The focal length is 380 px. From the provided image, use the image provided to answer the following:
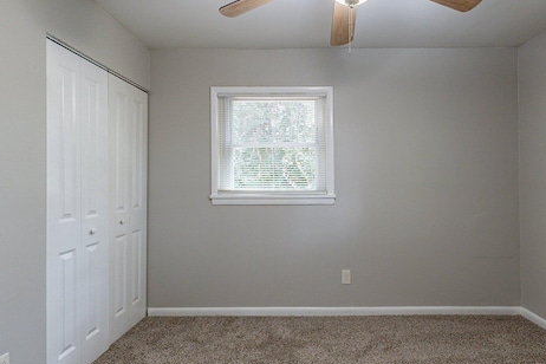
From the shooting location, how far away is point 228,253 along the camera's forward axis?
3433 mm

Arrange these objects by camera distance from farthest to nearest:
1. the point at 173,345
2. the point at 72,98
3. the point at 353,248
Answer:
the point at 353,248, the point at 173,345, the point at 72,98

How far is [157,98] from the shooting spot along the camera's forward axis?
346 cm

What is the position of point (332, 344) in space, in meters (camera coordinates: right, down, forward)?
(0.43, 1.16, 2.73)

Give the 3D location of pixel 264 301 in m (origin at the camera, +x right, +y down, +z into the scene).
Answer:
(-0.07, 1.06, 3.41)

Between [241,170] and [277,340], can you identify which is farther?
[241,170]

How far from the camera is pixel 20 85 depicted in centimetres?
191

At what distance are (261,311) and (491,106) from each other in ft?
8.84

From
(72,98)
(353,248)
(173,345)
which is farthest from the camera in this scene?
(353,248)

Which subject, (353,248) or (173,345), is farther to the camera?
(353,248)

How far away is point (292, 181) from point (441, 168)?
1.32m

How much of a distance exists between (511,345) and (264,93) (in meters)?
2.74

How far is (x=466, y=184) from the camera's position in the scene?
3243mm

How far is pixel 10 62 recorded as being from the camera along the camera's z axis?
72.9 inches

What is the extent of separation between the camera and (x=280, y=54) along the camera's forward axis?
11.1ft

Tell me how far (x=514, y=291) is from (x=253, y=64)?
3.04 metres

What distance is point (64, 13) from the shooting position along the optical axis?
226 centimetres

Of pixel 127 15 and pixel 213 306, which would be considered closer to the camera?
pixel 127 15

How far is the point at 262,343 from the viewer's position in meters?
2.79

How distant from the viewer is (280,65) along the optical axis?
133 inches

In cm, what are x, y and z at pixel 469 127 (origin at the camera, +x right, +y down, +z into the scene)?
(173, -48, 323)

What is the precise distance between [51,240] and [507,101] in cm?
355

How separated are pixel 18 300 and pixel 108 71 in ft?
5.20
